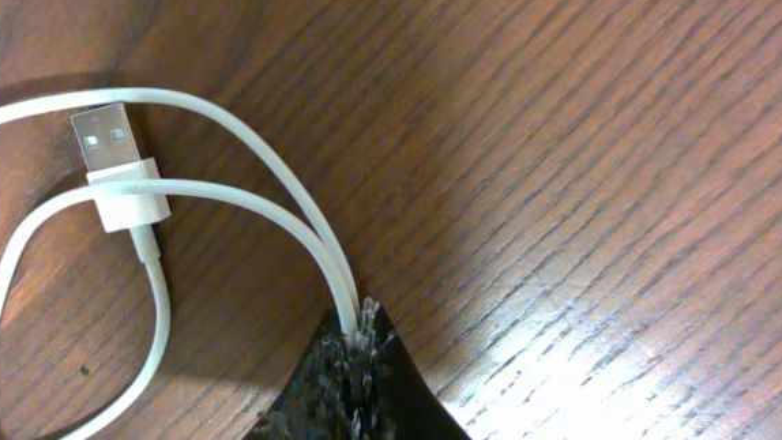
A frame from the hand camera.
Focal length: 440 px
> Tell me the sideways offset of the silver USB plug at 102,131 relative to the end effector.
0.051m left
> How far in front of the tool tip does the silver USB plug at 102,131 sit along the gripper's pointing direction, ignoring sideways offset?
0.017m
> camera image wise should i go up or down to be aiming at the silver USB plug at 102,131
up
